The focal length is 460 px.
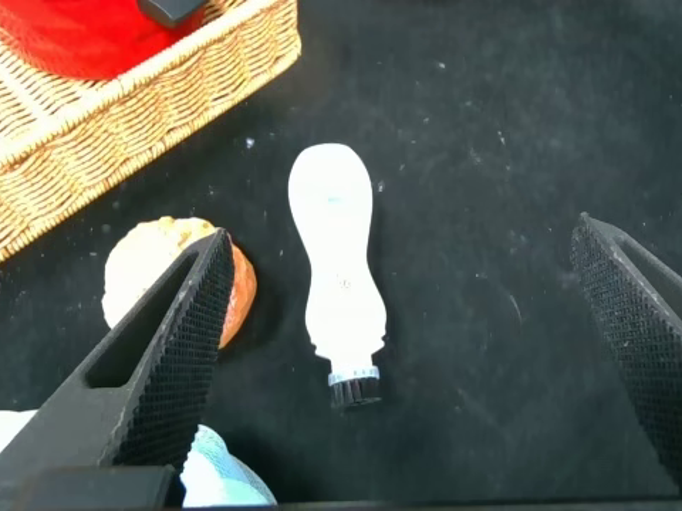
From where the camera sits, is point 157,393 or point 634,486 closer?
point 157,393

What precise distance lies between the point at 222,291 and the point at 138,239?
13.2 centimetres

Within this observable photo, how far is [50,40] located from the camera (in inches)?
10.63

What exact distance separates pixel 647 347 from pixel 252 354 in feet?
0.680

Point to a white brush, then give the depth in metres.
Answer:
(338, 270), 0.245 metres

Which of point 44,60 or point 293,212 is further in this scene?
point 44,60

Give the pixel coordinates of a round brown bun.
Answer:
[152,270]

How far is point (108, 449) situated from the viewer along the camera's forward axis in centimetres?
6.7

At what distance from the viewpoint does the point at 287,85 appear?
327 mm

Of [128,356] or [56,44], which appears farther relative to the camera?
[56,44]

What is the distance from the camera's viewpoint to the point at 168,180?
294 mm

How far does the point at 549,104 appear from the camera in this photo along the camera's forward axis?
34.2cm

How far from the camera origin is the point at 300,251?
28.2 centimetres

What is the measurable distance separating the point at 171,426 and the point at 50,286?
0.223 m

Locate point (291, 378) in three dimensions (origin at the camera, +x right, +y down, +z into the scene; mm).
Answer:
(-27, 68, 255)

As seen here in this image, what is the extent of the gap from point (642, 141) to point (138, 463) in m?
0.391

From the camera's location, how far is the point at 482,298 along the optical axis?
10.98 inches

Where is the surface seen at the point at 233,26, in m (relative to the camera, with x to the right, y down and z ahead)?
(-0.061, -0.132, 0.266)

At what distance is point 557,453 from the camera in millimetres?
247
